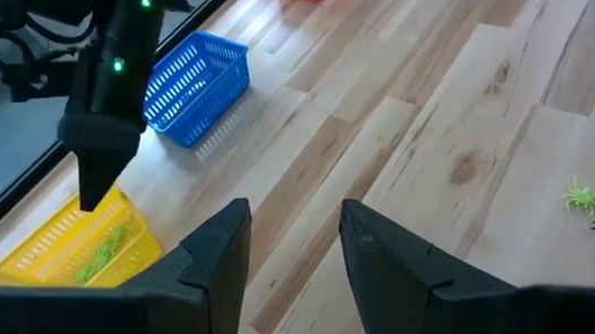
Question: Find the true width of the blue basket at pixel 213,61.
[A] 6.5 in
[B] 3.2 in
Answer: A

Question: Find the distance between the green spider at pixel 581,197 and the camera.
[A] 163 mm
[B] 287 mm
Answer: B

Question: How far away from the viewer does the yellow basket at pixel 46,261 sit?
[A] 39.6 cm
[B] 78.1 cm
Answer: A

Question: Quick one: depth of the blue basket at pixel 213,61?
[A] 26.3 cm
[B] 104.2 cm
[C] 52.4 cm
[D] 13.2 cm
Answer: C

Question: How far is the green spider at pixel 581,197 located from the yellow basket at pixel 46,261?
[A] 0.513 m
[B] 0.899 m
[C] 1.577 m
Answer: A

